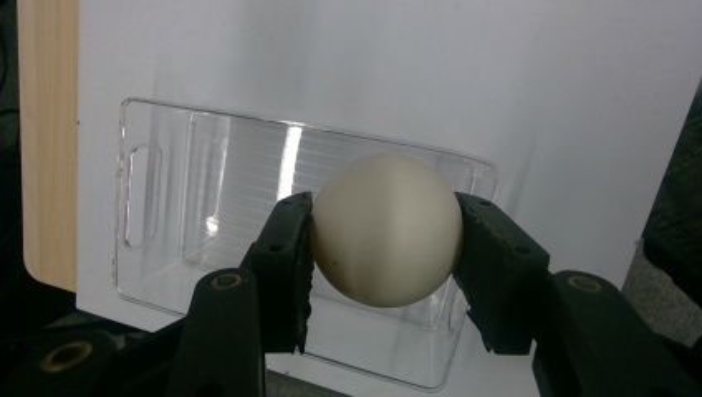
The distance between the lens and the ball at pixel [384, 229] is 0.074 m.
The tray at pixel [156, 189] sits 0.353 m from the camera.
From the lens, the surface at [530, 62] is about 0.264 m away.
The surface at [176, 273] is at a depth of 0.369 m.
